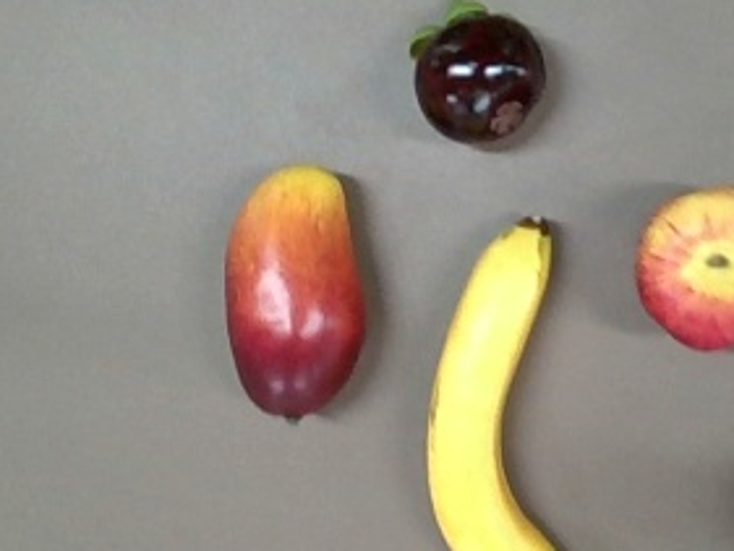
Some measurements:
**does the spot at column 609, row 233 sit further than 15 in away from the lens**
yes

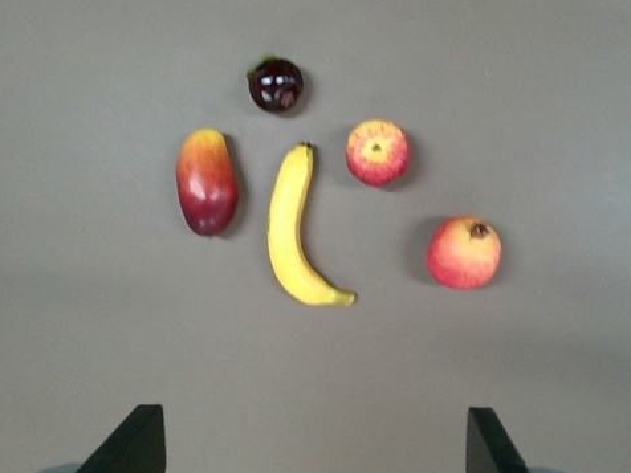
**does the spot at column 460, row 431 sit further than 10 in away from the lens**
yes

